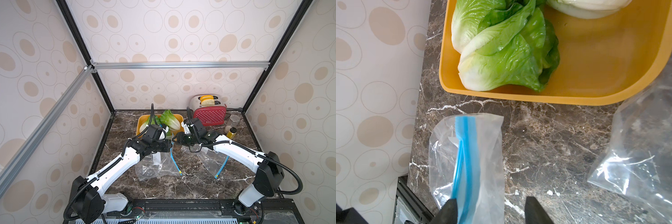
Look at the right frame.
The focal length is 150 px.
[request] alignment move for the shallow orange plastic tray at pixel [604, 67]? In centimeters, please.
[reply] Right by 15.4 cm; up by 5.4 cm
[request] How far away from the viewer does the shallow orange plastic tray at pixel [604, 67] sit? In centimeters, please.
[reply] 20.9 cm
